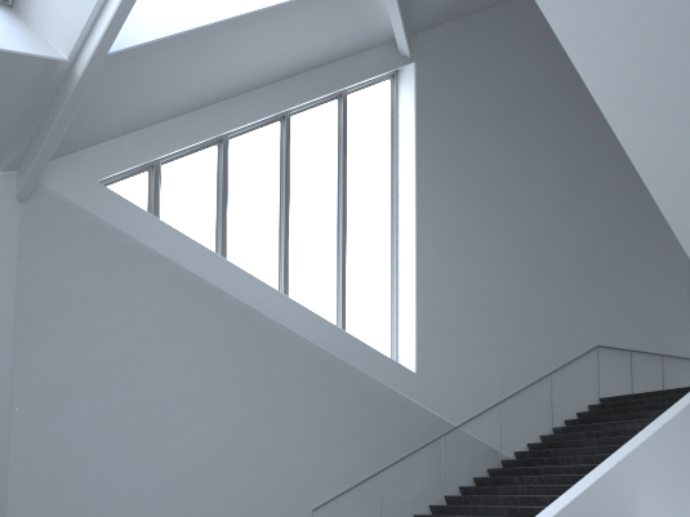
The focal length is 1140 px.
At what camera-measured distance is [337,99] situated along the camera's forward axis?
832 inches

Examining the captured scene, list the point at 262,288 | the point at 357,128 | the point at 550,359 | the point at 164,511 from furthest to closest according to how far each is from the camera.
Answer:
the point at 550,359, the point at 357,128, the point at 262,288, the point at 164,511

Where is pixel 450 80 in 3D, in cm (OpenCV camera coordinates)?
(203, -341, 2229)

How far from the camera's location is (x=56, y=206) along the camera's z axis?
54.3ft

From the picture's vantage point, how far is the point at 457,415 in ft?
69.0

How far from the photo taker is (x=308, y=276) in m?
20.1

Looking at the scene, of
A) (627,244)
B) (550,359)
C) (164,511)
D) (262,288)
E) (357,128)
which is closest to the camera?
(164,511)

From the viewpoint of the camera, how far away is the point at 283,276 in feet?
64.3

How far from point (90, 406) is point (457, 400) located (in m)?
7.43

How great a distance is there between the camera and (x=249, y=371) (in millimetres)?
18237

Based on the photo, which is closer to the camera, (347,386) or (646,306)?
(347,386)

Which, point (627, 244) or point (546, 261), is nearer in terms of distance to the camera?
point (546, 261)

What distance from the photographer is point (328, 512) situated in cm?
1878

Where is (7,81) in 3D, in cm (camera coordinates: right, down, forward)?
(-401, -209, 1375)

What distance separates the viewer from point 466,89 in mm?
22533

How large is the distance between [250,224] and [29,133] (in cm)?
489

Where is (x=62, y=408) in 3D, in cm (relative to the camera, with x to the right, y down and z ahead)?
(-401, 212, 1611)

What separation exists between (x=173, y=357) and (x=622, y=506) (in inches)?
284

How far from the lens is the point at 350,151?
21176 millimetres

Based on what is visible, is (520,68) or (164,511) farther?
(520,68)

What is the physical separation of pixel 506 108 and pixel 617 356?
228 inches

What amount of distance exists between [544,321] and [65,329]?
10422 mm

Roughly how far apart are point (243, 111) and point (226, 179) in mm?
1157
